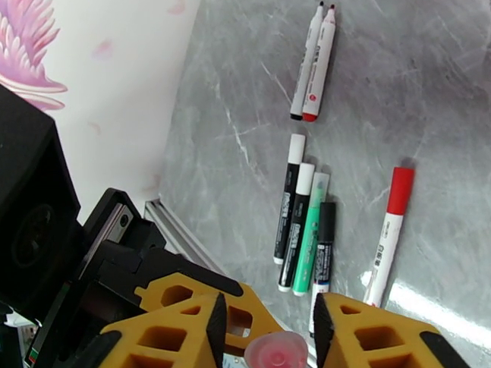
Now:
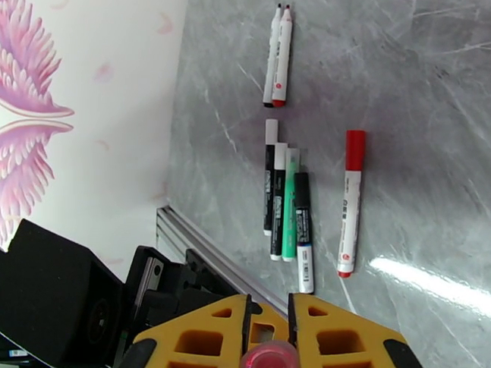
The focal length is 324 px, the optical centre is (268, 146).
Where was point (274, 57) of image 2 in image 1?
[310, 62]
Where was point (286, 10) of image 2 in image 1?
[330, 10]
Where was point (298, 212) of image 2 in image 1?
[320, 247]
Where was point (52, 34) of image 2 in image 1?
[53, 1]
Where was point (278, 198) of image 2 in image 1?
[297, 226]
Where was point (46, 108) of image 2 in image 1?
[38, 81]
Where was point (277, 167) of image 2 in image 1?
[299, 191]
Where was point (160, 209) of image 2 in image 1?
[149, 203]
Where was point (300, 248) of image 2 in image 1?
[316, 286]
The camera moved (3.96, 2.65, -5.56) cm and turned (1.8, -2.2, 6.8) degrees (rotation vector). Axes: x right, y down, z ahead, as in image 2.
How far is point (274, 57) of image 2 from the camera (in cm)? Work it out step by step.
Same point in image 1: (310, 62)
Lens distortion: small
With the camera's turn undone = (310, 62) rotated by (-1.8, 2.2, -6.8) degrees = (313, 67)
Disparity in x = 313 - 274 = 39 px
Pixels from centre = 313 - 268 = 45 px
Depth = (focal length · move right - pixels from centre · move ahead) / disparity = (324 · 3.96 - 45 · (-5.56)) / 39 = (1283.04 - (-250.2)) / 39 = 1533.24 / 39 = 39.3 cm
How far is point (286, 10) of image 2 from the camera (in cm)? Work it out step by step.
Same point in image 1: (330, 10)
Lens distortion: too large to triangulate
Depth by eye ≈ 37.9 cm
